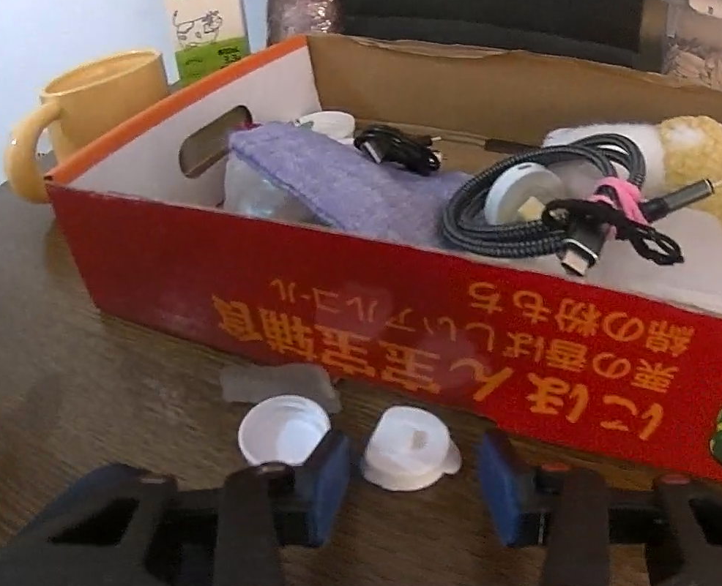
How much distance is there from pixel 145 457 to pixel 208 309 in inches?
2.32

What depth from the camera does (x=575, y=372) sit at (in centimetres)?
14.2

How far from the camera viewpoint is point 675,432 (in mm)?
139

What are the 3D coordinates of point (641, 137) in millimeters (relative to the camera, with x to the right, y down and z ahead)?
(140, -81, 242)

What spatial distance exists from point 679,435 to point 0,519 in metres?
0.23

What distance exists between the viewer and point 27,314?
0.820 ft

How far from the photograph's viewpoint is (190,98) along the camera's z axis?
27.0 cm

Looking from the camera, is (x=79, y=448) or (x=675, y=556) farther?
(x=79, y=448)

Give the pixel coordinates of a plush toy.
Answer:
(713,174)

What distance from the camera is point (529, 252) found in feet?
0.59

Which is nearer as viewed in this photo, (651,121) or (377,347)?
(377,347)

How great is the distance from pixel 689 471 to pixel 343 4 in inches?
19.28

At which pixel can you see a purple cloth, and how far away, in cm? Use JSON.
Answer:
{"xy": [354, 186], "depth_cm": 20.7}

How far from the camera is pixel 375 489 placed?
0.16m

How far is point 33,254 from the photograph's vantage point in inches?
11.73

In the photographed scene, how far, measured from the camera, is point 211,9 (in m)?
0.46

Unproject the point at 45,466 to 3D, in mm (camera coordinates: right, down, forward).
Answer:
(-122, 64, 175)

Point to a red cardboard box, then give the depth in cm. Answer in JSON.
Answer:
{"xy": [559, 328], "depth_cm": 13.4}

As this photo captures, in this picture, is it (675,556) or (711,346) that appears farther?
(711,346)

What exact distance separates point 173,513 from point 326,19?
0.51 m
